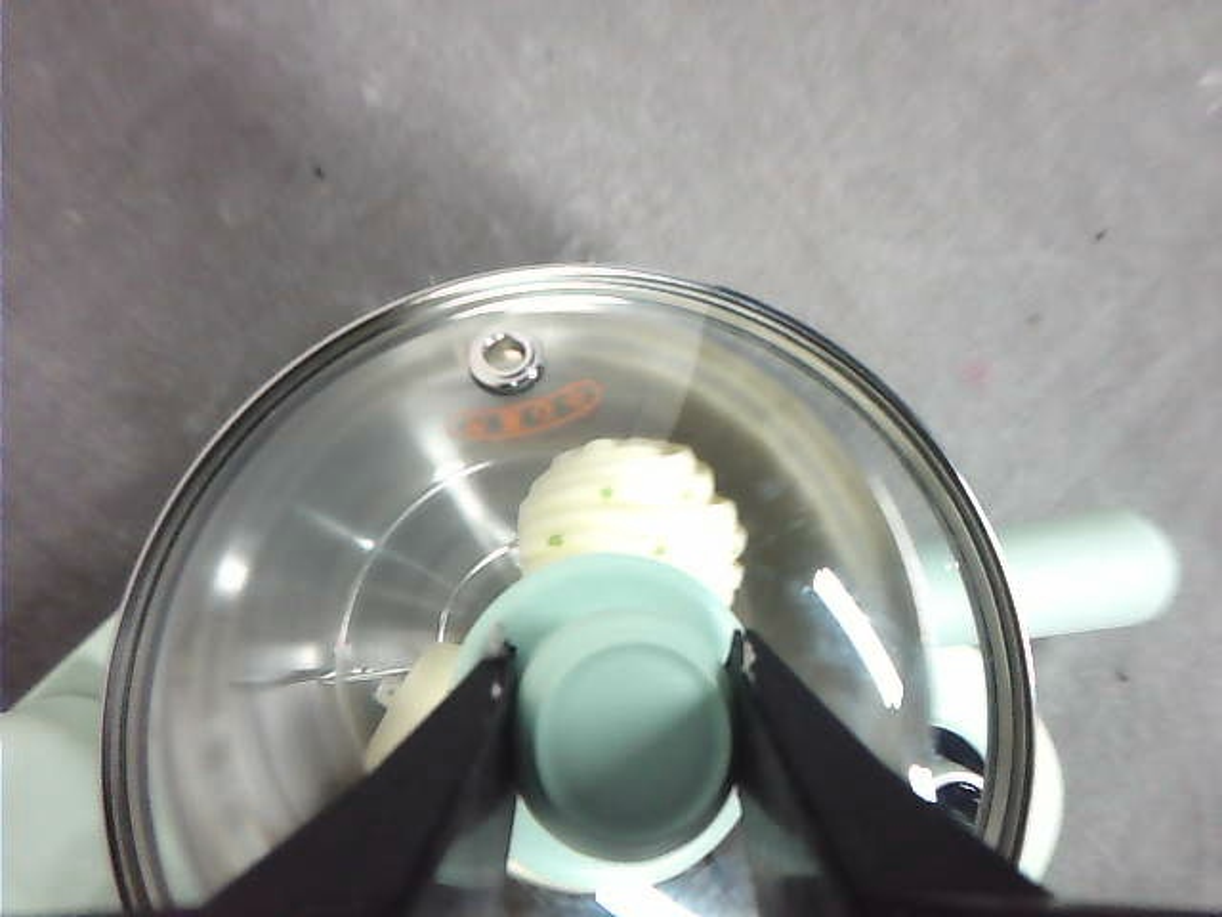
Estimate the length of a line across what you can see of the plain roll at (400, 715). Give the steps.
Actual span ≈ 3.2 cm
Opposite edges: (364, 761), (457, 645)
Apparent span = sqrt((457 - 364)^2 + (761 - 645)^2) = 149 px
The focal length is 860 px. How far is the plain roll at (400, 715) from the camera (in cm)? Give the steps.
Depth = focal length * actual span / apparent span = 860 * 3.2 / 149 = 18.5 cm
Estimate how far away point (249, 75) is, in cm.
32.8
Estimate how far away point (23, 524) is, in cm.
29.3
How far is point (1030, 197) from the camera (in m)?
0.372
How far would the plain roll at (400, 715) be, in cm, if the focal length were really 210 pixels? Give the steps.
Depth = focal length * actual span / apparent span = 210 * 3.2 / 149 = 4.5 cm
